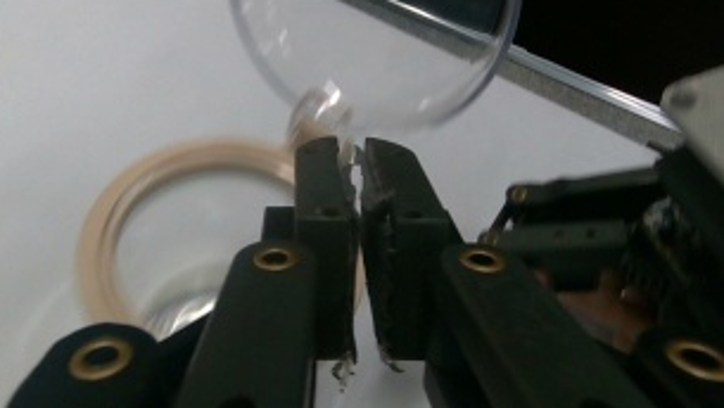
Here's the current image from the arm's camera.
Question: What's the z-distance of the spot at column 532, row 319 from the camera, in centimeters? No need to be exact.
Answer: 6 centimeters

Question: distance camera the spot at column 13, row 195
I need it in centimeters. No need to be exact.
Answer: 23 centimeters

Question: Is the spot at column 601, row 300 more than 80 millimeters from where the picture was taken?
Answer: yes

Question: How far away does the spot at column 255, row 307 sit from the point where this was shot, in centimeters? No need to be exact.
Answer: 6 centimeters

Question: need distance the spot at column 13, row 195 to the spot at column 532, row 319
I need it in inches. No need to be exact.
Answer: 10 inches

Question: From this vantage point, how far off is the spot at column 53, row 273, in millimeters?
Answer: 216 millimeters

